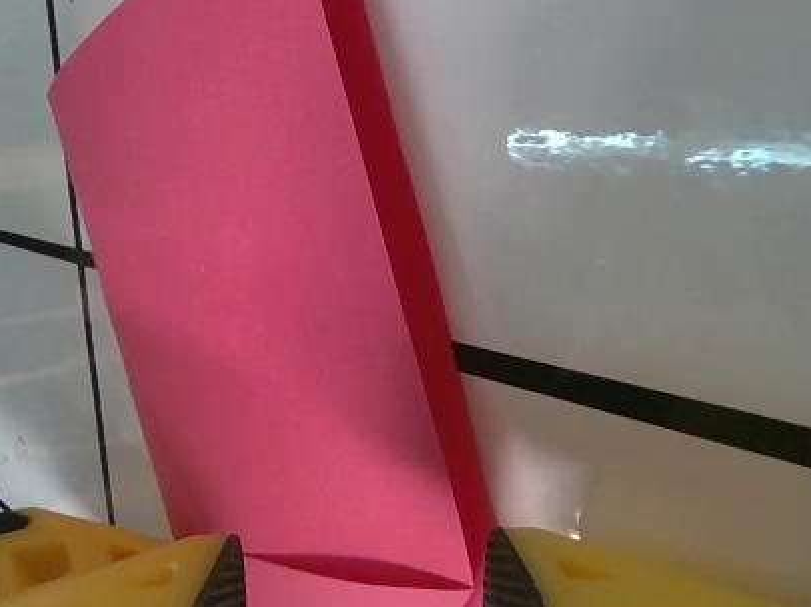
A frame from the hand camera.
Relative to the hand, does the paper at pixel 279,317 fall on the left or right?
left
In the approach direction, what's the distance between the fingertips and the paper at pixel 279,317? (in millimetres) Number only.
45
